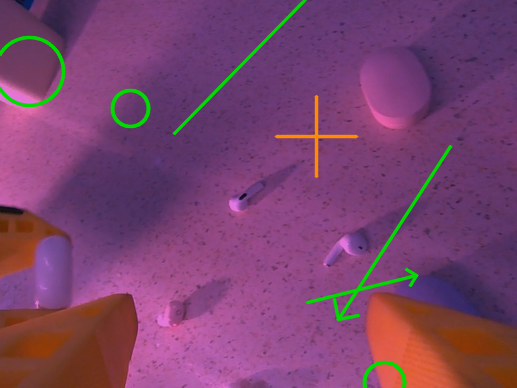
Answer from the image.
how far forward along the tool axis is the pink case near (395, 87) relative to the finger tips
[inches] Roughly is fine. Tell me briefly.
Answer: About 7 inches.
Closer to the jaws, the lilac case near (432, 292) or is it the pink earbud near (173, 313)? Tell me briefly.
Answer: That's the lilac case.
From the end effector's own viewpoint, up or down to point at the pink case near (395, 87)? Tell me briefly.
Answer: Shift up.
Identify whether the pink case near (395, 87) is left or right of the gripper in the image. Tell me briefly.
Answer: right
